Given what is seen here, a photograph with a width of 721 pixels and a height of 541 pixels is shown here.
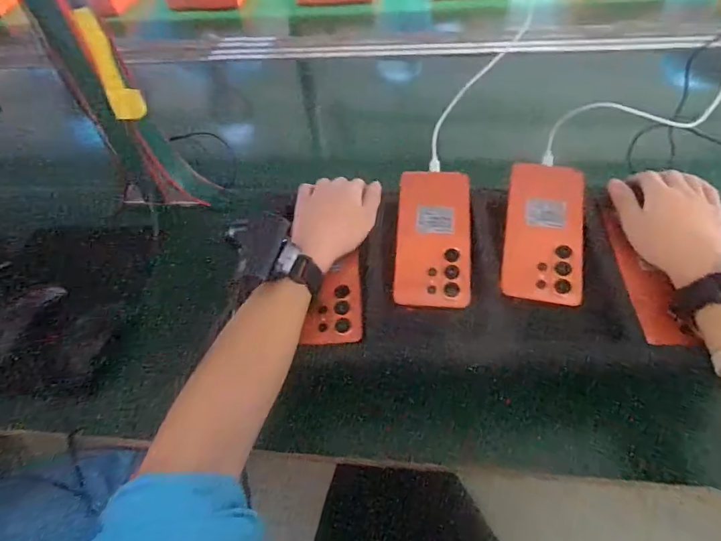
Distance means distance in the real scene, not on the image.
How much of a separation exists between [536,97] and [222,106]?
1.22 m

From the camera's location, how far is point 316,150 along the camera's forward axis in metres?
1.69

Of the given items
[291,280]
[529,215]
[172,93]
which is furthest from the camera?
[172,93]

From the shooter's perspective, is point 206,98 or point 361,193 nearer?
point 361,193

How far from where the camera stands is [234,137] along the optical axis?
1.56m

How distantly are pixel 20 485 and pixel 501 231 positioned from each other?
2.298ft

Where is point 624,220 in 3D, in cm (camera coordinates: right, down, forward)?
(27.4, -5.2, 47.7)

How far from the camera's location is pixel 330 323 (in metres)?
0.45

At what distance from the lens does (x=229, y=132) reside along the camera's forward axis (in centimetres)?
155.9

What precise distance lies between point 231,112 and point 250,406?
4.945 ft

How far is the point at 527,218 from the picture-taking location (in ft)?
1.62

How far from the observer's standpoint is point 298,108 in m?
1.67

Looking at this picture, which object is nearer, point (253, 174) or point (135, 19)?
point (135, 19)

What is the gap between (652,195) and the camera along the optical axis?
18.60 inches

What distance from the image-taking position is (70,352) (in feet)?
2.18

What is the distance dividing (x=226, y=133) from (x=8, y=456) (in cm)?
119.0

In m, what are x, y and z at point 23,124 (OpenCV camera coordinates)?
(-0.740, -0.320, 1.005)

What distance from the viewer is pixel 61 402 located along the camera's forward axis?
0.67 m

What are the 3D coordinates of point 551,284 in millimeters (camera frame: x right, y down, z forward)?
(191, 14, 457)

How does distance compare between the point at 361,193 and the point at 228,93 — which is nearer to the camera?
the point at 361,193

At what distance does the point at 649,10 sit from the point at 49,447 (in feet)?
4.82

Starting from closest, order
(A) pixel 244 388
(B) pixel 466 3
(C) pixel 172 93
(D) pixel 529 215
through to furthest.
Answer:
(A) pixel 244 388, (D) pixel 529 215, (B) pixel 466 3, (C) pixel 172 93

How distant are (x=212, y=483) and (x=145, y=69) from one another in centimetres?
142.2
